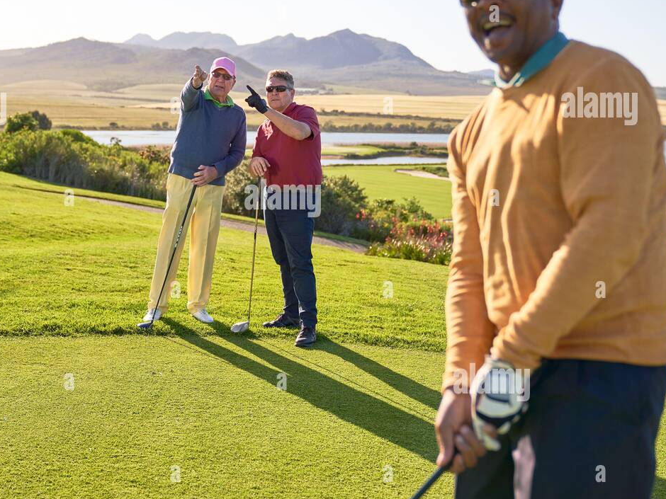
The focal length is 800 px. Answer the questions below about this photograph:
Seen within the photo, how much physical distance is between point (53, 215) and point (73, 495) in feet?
37.9

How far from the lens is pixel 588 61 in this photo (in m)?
1.89

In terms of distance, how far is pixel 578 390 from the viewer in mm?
1941

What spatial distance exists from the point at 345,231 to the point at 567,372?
18424 mm

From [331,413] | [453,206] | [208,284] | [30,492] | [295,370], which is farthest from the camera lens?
[208,284]

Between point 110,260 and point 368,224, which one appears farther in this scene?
point 368,224

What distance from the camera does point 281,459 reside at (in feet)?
13.2

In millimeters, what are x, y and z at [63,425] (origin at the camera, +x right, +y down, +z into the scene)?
(-1475, 963, 4345)

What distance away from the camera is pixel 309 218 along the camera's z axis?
21.9ft

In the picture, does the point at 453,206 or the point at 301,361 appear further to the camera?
the point at 301,361

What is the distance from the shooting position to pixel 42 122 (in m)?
44.3

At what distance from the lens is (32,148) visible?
85.5 ft

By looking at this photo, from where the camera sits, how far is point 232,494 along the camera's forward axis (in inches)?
141

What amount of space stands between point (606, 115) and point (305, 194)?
4888 mm

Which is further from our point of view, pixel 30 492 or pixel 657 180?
pixel 30 492

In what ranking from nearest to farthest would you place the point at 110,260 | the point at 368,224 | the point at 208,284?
the point at 208,284
the point at 110,260
the point at 368,224

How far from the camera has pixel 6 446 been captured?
4.01 m

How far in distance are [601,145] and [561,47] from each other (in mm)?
328

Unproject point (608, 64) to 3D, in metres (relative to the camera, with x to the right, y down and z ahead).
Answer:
(0.62, -0.42, 1.84)

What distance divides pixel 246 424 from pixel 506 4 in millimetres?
3100

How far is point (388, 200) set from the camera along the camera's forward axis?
2326 centimetres

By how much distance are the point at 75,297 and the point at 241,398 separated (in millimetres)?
3359

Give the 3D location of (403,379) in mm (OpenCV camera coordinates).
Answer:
(498, 921, 5787)
